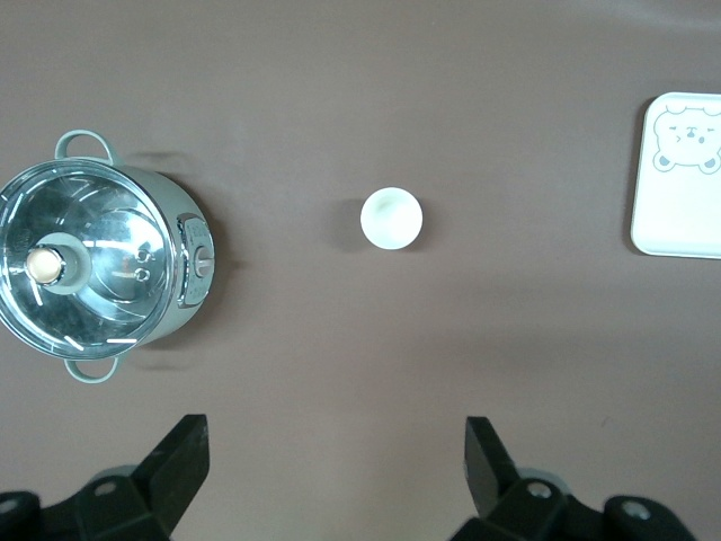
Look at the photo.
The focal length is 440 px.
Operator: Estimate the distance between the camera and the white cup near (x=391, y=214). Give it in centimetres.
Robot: Approximately 54.6cm.
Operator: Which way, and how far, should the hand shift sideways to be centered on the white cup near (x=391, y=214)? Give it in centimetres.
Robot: 4.4cm right.
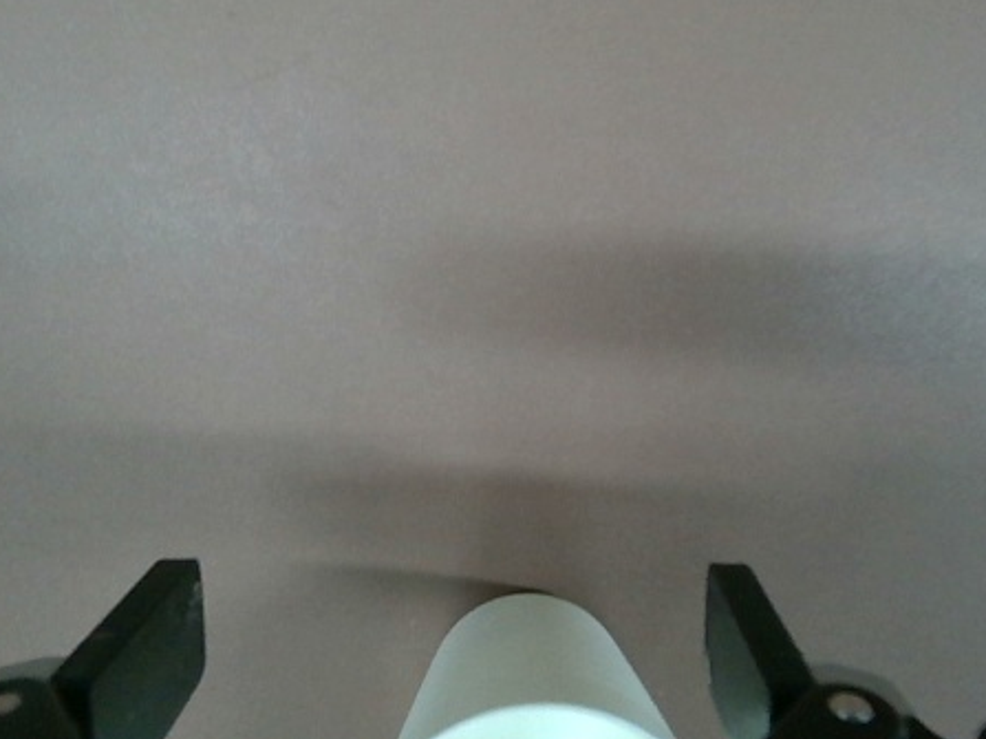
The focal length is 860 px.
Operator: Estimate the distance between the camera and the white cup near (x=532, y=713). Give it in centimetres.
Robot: Approximately 17.0cm.
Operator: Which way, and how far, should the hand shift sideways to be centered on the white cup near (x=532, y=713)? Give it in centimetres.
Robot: 1.5cm right.
